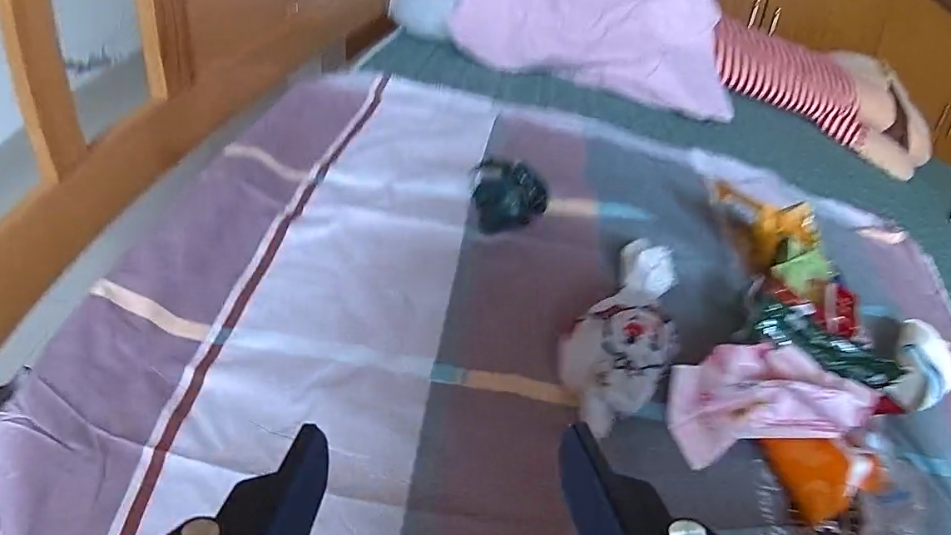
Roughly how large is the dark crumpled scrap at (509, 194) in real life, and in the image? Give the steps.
True size ≈ 5.9 cm
Edges: (502, 159), (516, 228)
Apparent size = √((516 − 502)² + (228 − 159)²) = 70 px
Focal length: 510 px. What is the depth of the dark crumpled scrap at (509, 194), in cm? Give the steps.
Distance = focal length × true size / apparent size = 510 × 5.9 / 70 = 43.0 cm
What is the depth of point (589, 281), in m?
0.400
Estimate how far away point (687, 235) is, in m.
0.459
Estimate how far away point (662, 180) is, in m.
0.529
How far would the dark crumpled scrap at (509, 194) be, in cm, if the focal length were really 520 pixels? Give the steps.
Distance = focal length × true size / apparent size = 520 × 5.9 / 70 = 43.8 cm
